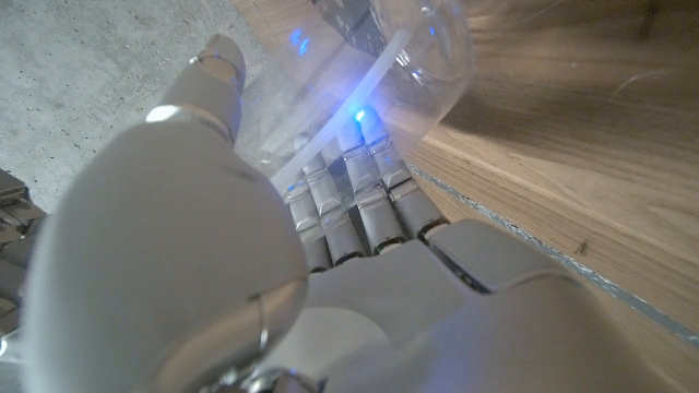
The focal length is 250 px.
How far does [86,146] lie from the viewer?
0.607 m

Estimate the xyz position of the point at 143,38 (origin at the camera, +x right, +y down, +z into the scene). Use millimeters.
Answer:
(-463, -347, 565)

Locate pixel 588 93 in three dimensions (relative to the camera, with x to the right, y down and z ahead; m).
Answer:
(0.107, -0.044, 0.107)

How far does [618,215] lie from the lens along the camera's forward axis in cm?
13.6

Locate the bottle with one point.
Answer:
(371, 76)

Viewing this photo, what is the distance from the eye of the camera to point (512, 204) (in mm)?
215

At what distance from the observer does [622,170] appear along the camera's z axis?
0.387 feet

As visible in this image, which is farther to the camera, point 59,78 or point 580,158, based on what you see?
point 59,78

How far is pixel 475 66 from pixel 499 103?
26 mm

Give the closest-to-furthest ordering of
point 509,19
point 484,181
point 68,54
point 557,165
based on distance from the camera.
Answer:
point 509,19, point 557,165, point 484,181, point 68,54

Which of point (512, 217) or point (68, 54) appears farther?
point (68, 54)

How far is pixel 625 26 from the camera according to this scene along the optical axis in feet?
0.276

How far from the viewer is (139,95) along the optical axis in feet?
1.989

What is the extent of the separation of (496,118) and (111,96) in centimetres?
80.2

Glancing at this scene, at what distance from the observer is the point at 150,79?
1.974 ft

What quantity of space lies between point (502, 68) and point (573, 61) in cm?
3.3

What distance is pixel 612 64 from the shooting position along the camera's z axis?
9.4 cm

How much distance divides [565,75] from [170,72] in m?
0.774
